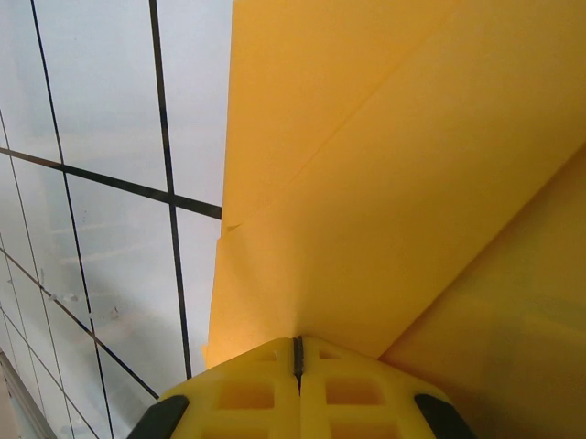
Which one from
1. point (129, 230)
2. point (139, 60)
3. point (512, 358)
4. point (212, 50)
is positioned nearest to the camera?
point (512, 358)

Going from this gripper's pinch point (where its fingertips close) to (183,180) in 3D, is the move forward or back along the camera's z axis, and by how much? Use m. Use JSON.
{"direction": "forward", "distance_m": 0.020}

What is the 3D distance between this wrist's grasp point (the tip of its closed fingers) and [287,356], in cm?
1.7

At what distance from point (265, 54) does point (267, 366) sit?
0.216ft

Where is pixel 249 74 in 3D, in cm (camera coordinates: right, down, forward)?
(-1.0, -3.4, 8.1)

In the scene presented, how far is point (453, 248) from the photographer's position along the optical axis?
0.201 ft

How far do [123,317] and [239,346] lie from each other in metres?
0.094

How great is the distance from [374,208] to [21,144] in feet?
0.797

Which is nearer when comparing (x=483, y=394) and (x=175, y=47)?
(x=483, y=394)

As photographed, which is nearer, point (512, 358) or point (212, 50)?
point (512, 358)

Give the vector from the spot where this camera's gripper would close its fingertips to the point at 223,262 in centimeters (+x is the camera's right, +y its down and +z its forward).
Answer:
(-2.2, -2.3, 1.2)

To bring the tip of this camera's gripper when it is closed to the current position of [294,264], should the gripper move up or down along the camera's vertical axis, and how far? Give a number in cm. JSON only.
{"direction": "up", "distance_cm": 2.5}

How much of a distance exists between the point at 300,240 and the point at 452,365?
1.55 inches

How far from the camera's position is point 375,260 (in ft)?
0.233

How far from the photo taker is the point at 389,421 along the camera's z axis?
0.057 m

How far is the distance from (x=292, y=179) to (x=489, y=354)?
5.1cm

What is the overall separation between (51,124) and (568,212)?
0.688ft

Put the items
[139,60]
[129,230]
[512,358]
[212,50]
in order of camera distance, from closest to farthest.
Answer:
[512,358]
[212,50]
[139,60]
[129,230]

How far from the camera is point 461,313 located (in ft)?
0.210

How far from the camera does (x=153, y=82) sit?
0.365 feet

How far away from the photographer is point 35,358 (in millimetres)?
359

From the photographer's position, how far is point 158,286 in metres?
0.141

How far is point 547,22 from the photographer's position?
0.047m

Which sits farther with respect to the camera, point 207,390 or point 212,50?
point 212,50

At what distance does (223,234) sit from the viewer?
103mm

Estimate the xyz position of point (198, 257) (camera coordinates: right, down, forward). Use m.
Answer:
(-0.031, 0.011, 0.117)

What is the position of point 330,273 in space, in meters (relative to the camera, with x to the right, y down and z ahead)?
(0.008, 0.011, 0.079)
